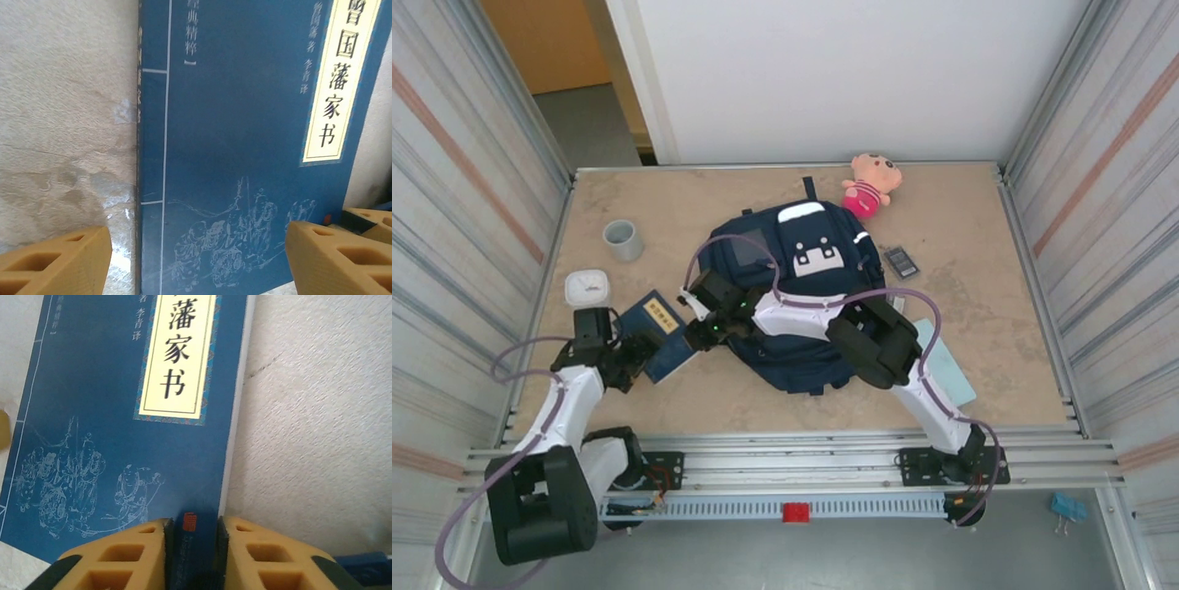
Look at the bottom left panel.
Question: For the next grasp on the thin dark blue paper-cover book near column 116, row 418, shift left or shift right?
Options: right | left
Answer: left

